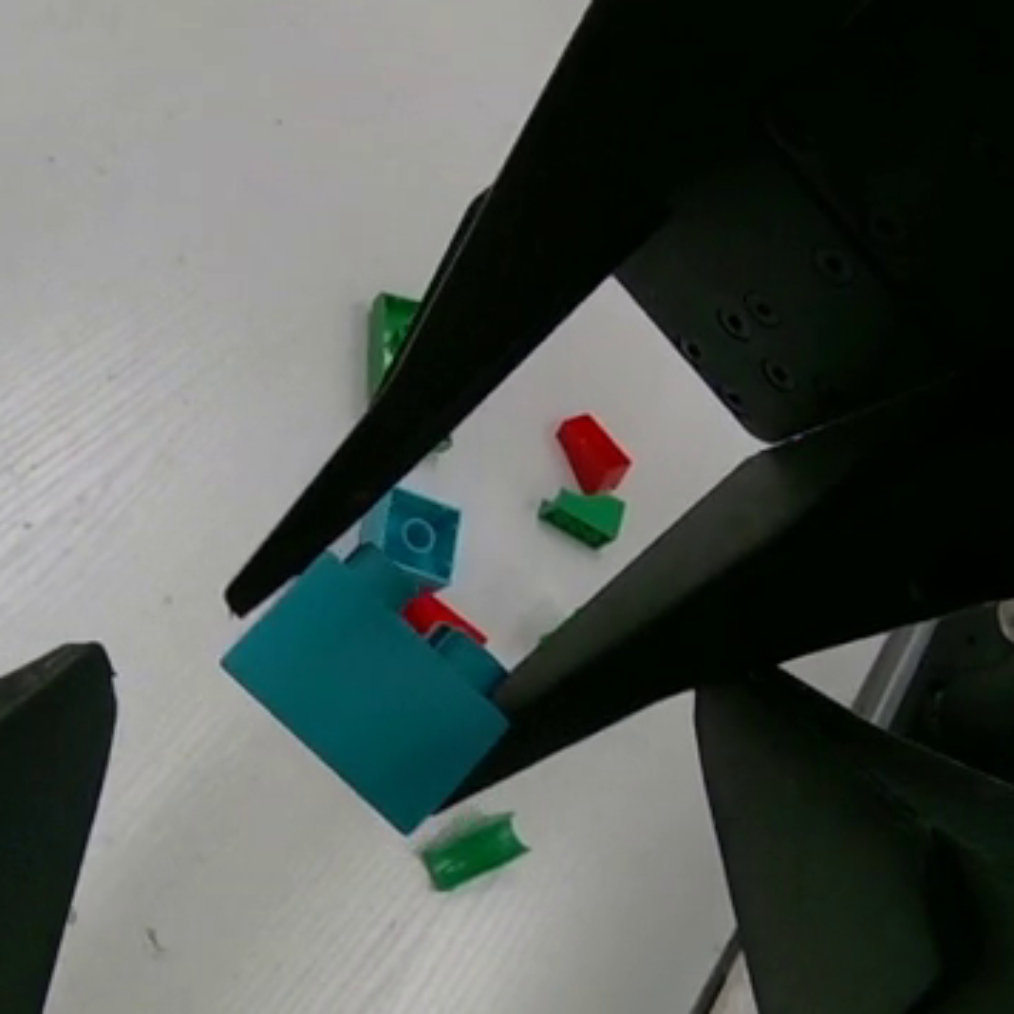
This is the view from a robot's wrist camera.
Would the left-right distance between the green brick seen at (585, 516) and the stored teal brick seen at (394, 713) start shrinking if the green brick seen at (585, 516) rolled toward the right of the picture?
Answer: no
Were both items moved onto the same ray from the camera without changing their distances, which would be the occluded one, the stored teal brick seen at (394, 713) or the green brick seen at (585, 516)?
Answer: the green brick
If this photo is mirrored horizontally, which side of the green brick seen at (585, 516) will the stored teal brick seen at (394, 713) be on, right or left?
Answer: right
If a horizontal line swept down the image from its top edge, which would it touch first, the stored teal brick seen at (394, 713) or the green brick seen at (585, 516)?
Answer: the green brick
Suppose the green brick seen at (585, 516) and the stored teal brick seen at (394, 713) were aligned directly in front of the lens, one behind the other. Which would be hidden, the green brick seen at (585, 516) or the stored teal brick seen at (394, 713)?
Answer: the green brick
